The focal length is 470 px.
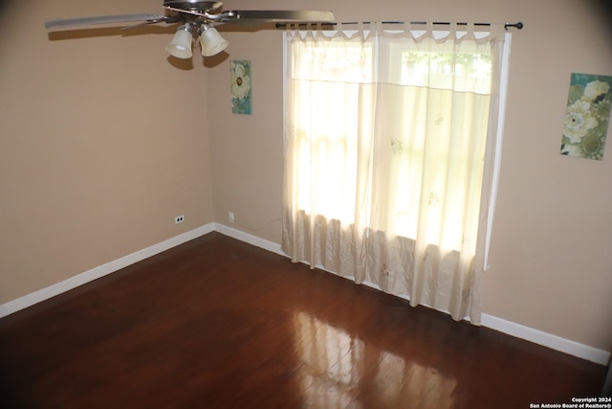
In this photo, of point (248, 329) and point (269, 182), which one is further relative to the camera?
point (269, 182)

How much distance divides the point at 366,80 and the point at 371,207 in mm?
1059

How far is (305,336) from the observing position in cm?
364

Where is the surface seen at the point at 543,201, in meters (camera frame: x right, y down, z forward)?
(1.66, -0.02, 3.28)

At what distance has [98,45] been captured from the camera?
4.10 m

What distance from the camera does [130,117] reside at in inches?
177

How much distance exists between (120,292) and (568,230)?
3707 mm

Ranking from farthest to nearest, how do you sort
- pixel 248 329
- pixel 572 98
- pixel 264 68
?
pixel 264 68, pixel 248 329, pixel 572 98

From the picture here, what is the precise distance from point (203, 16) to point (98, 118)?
2.43 m

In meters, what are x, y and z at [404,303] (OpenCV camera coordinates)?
(0.86, 0.86, 4.09)

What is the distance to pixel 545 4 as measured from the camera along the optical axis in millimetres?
2994

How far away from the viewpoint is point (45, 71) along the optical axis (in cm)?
380

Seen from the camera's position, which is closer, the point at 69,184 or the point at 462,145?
the point at 462,145

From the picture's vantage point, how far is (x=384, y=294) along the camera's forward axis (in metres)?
4.22

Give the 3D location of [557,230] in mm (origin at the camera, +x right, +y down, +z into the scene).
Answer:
(1760, 180, 3270)

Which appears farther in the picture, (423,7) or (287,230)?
(287,230)

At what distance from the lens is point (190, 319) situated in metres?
3.86

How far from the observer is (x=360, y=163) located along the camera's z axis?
399cm

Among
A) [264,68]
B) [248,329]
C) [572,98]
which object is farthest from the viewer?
[264,68]

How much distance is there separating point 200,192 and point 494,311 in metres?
3.32

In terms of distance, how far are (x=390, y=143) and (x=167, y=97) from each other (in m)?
2.39

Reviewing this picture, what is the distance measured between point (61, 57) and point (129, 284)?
2064 mm

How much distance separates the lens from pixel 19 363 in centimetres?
333
